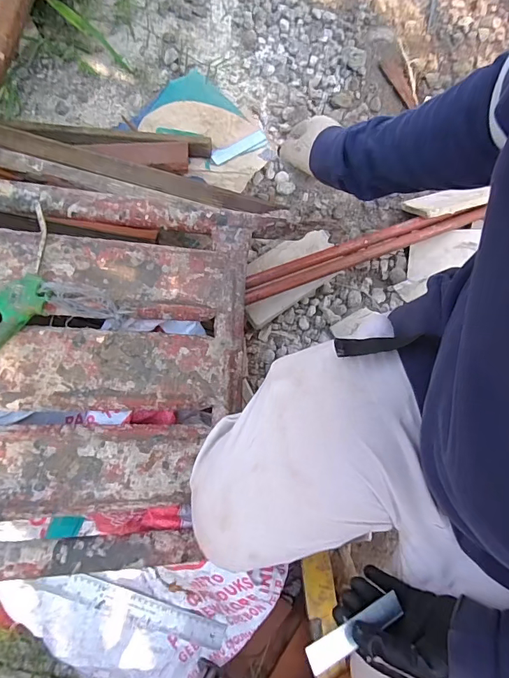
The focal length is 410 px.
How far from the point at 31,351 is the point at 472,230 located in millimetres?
749

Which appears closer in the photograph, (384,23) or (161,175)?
(161,175)

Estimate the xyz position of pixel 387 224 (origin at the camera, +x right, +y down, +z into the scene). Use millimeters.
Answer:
(258, -222, 796)

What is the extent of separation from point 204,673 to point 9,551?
326mm

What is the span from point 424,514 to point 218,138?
731 mm

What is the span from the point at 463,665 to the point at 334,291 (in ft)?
1.86

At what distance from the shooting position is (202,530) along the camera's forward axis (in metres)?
0.42

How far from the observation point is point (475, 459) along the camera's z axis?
0.933 ft

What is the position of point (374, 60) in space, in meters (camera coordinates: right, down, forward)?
(0.242, -0.563, 0.829)

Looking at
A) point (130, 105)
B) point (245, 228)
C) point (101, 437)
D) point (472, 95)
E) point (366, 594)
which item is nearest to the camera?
point (472, 95)

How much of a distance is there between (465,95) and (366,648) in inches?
21.08

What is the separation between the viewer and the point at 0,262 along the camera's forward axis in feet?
1.70

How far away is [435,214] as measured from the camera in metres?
0.71

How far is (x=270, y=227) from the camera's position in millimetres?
628

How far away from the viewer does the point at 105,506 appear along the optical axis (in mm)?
496

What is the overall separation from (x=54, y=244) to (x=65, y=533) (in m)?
0.42

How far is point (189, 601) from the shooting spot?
623 millimetres

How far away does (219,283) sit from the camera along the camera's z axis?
22.88 inches

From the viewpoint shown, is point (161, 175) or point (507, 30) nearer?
point (161, 175)

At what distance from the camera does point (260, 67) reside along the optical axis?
837 millimetres

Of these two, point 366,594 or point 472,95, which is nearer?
point 472,95

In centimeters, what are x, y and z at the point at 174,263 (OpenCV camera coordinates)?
(-11.2, -10.5, 57.2)

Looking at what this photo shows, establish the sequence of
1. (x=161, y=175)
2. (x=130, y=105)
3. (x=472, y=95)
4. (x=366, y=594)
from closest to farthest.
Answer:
(x=472, y=95), (x=366, y=594), (x=161, y=175), (x=130, y=105)
